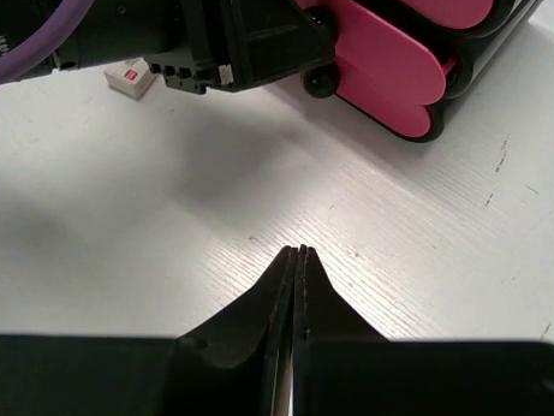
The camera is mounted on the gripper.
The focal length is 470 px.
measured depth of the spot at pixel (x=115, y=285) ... 34 cm
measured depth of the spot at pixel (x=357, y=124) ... 38 cm
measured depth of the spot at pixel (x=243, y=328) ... 9 cm
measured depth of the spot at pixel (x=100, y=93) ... 40 cm
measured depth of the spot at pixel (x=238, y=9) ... 23 cm
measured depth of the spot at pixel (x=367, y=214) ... 35 cm
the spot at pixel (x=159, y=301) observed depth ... 33 cm
